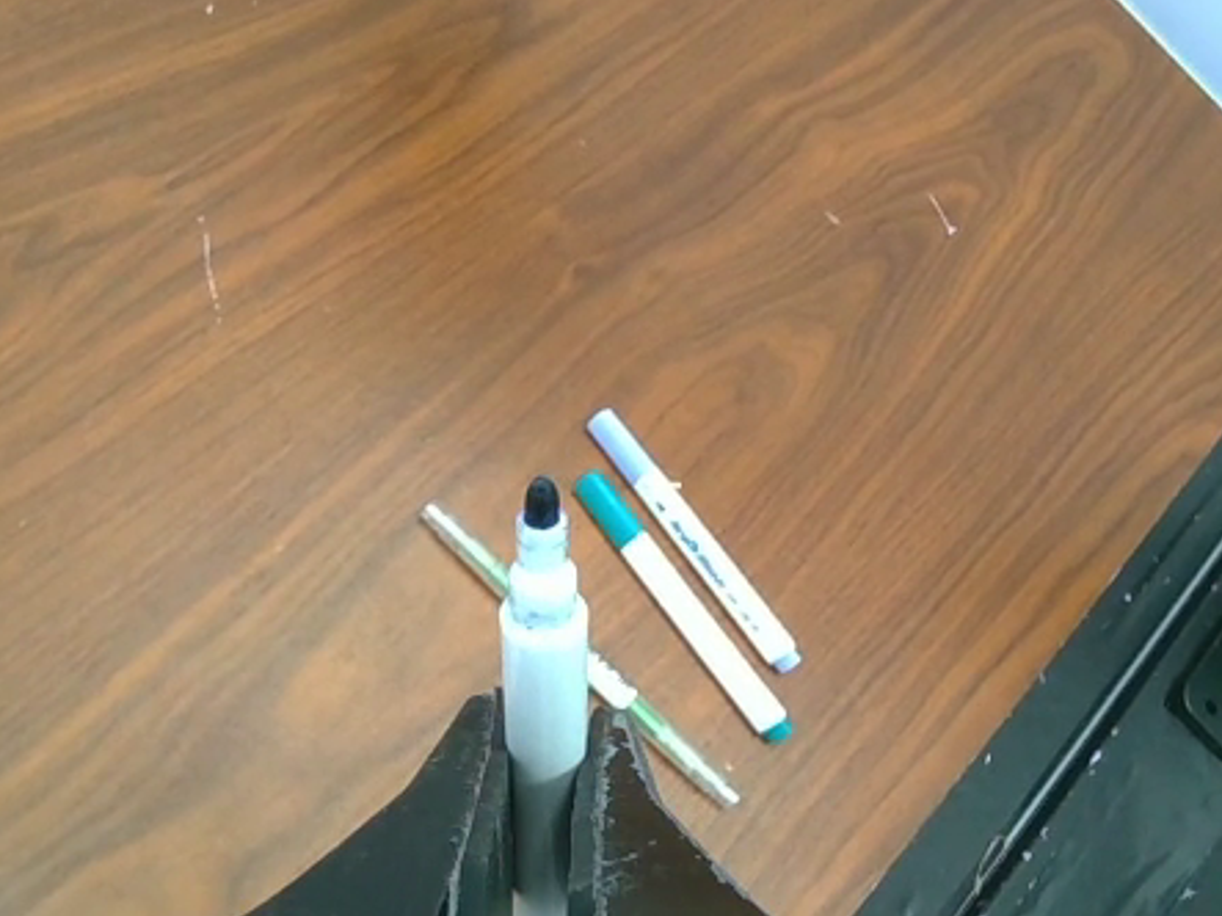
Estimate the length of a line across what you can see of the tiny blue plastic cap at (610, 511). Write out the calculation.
Real size ≈ 3.0 cm
Edge pixels: (584, 475), (630, 540)
Size in the image = √((630 − 584)² + (540 − 475)²) = 80 px
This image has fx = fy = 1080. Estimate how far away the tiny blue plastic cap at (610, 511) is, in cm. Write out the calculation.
Distance = focal length × real size ÷ size in the image = 1080 × 3.0 ÷ 80 = 40.5 cm
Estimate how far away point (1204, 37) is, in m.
0.649
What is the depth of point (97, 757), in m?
0.335
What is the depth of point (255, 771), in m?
0.347
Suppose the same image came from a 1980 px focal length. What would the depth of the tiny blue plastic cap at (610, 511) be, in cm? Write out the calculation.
Distance = focal length × real size ÷ size in the image = 1980 × 3.0 ÷ 80 = 74.2 cm
